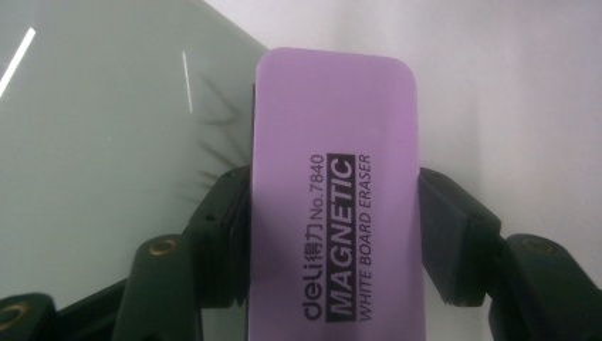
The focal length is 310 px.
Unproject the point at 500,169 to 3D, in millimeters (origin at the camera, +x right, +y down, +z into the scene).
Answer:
(103, -1, 158)

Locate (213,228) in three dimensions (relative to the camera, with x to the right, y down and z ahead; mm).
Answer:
(-19, 12, 65)

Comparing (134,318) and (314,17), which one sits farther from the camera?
(314,17)

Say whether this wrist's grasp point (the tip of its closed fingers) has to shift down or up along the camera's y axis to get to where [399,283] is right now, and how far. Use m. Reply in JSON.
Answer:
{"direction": "down", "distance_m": 0.022}

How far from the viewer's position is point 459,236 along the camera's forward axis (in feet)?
0.221

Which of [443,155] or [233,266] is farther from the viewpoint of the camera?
[443,155]

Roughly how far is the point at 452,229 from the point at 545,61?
0.524 feet

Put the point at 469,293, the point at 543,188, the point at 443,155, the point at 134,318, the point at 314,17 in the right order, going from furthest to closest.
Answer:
1. the point at 314,17
2. the point at 443,155
3. the point at 543,188
4. the point at 469,293
5. the point at 134,318

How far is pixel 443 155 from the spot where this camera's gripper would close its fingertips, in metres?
0.095

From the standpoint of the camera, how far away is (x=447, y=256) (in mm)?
73

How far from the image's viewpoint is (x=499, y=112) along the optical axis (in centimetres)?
17.0

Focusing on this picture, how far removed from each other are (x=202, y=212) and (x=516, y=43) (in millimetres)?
204

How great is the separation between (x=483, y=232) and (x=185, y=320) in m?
0.060

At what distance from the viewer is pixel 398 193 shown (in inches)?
3.23

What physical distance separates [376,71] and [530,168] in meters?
0.118

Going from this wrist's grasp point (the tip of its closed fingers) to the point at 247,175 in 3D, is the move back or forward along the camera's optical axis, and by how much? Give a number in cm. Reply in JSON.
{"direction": "back", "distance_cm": 2.3}

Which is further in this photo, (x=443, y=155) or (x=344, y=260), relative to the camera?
(x=443, y=155)

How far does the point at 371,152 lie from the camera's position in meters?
0.082

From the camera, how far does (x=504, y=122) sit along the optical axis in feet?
0.546

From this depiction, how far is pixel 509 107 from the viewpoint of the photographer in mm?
169

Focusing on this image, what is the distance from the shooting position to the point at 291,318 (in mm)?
74

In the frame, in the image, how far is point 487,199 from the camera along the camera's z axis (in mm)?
156

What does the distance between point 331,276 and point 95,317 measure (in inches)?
2.00

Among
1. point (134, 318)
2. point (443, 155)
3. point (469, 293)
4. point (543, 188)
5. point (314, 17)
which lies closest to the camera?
point (134, 318)

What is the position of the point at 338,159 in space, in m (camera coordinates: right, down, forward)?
(0.010, -0.003, 0.081)

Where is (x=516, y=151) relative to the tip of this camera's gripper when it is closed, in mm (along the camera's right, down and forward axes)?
(102, -18, 45)

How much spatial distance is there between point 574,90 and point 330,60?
0.502ft
